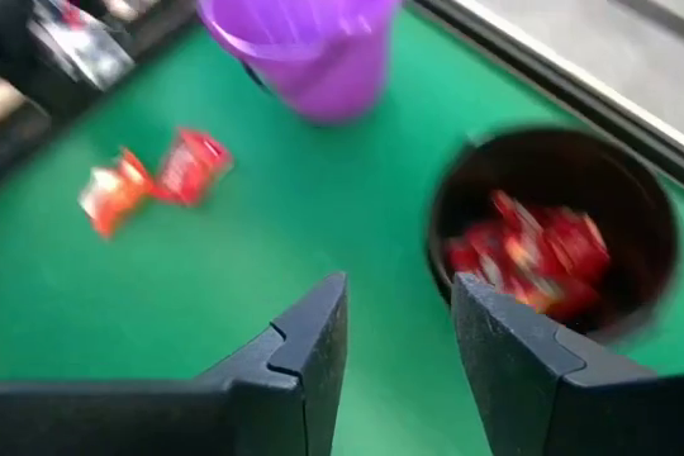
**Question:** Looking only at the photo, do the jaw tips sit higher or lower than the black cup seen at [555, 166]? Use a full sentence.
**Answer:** The jaw tips are lower in the photo.

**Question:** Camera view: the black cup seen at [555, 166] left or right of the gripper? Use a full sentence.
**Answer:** In this image, the black cup seen at [555, 166] sits on the gripper's right.

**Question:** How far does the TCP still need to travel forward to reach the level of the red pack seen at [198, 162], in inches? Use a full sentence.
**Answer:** Only counting the approach direction, the red pack seen at [198, 162] is forward of the fingertip plane by 12.5 inches.

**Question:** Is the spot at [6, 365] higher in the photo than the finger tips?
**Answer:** No.

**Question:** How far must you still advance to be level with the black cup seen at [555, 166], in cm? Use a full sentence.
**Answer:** Depth-wise, along the approach, the black cup seen at [555, 166] lies in front of the fingers by 20.1 centimeters.

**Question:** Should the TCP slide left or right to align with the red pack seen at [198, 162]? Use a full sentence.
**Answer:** With respect to the fingers, the red pack seen at [198, 162] is located on the left.

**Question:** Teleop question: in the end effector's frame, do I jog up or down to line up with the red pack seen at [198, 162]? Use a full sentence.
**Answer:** For pointing at the red pack seen at [198, 162], the required vertical shift in gripper coordinates is down.

